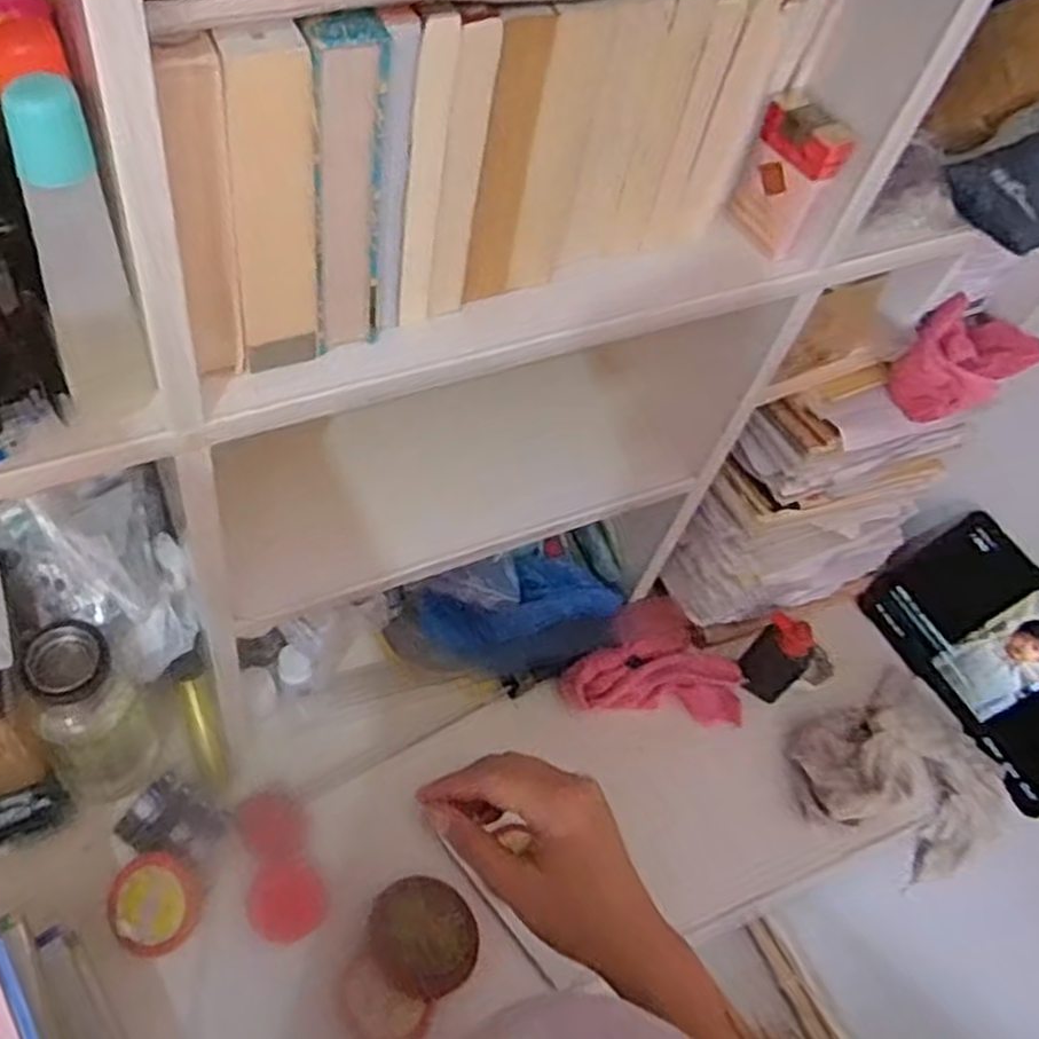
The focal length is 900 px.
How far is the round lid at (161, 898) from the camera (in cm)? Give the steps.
Edge pixels: (154, 851), (154, 958)
Actual size: about 8.6 cm
Size in pixels = 958 - 851 = 107 px
Distance = focal length * actual size / size in pixels = 900 * 8.6 / 107 = 72.3 cm
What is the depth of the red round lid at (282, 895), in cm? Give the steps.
Edge pixels: (287, 857), (287, 945)
Actual size: about 7.4 cm
Size in pixels = 945 - 857 = 88 px
Distance = focal length * actual size / size in pixels = 900 * 7.4 / 88 = 75.7 cm
